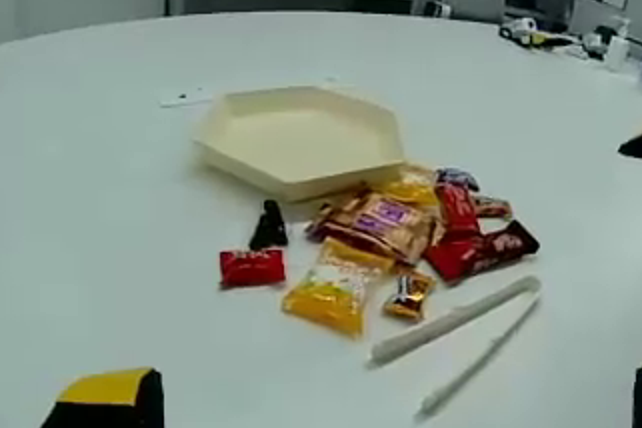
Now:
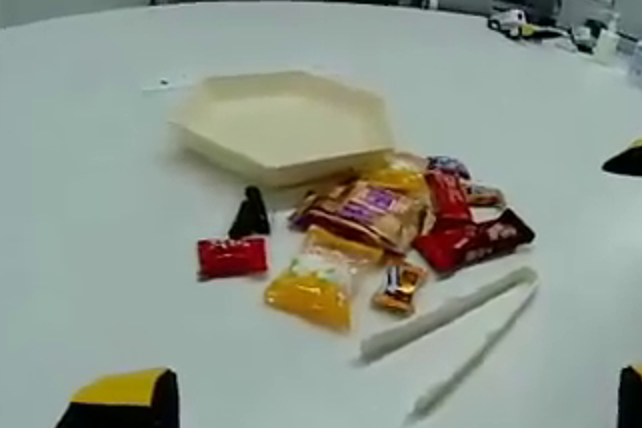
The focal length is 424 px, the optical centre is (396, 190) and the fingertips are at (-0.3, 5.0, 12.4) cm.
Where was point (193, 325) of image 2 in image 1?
[211, 333]
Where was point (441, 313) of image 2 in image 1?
[447, 320]
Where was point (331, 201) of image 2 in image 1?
[345, 213]
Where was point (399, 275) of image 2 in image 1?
[409, 284]
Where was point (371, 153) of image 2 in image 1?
[385, 167]
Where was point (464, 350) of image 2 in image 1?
[469, 355]
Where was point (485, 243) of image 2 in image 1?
[491, 253]
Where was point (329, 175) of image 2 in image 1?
[343, 188]
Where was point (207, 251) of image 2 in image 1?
[228, 261]
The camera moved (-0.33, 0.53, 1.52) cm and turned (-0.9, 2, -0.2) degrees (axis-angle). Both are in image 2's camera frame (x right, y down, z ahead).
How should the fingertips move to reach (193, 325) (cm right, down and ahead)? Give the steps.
Same point in image 1: (211, 333)
Lens distortion: too large to triangulate
Depth by eye ≈ 21.0 cm
Right of the camera ≈ -11.4 cm
Down from the camera ≈ 7.6 cm
Offset = (right, down, depth) - fingertips = (-11.4, 7.6, 21.0) - (-0.3, 5.0, 12.4) = (-11.1, 2.6, 8.6) cm
Would closing now pinch that exact spot? no
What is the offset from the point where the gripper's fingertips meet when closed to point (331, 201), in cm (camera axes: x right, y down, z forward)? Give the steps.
Same point in image 1: (345, 213)
Lens distortion: small
Without the rotation = (345, 213) rotated by (0.9, -2, 0.2) degrees = (330, 206)
Shift in y = 206 - 201 = 5 px, too small to triangulate
Depth by eye ≈ 31.5 cm
Right of the camera = (x - centre x) × depth / focal length = (331 - 396) × 31.5 / 424 = -4.8 cm
Down from the camera = (y - centre y) × depth / focal length = (201 - 190) × 31.5 / 424 = 0.8 cm
Offset = (right, down, depth) - fingertips = (-4.8, 0.8, 31.5) - (-0.3, 5.0, 12.4) = (-4.5, -4.2, 19.1) cm
Would closing now pinch that exact spot? no
